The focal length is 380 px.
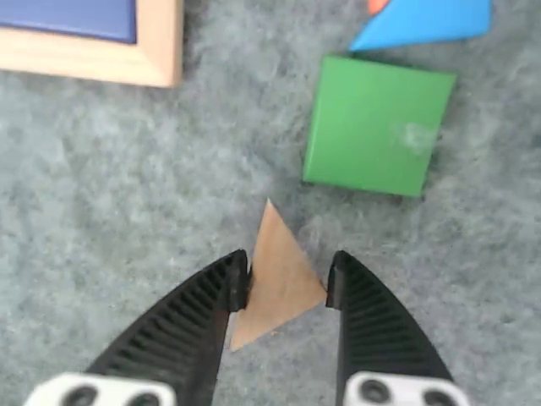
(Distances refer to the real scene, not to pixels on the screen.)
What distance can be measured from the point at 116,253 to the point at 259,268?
5.1cm

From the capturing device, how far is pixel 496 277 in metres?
0.14

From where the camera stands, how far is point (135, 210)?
12.5cm

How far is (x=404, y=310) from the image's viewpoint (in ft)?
0.32

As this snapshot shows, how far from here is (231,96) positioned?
0.365 ft

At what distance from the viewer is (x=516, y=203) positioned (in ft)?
0.41

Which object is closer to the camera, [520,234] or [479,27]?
[479,27]

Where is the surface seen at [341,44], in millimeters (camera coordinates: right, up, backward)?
(17, 44, -106)

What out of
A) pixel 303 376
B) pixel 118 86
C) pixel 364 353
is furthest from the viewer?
pixel 303 376

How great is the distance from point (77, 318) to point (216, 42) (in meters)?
0.11

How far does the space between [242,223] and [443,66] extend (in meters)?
0.08

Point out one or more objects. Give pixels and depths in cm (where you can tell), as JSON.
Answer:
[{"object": "green square", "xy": [376, 127], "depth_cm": 10.7}, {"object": "small tan triangle", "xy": [275, 283], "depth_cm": 12.0}, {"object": "orange scrap", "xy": [378, 4]}]

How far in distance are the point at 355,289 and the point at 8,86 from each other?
0.11 metres

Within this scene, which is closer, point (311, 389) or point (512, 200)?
point (512, 200)

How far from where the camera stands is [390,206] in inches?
4.93

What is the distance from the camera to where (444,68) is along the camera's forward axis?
0.358ft

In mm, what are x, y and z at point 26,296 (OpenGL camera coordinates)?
(-91, -34, -138)

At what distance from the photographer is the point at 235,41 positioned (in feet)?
0.35
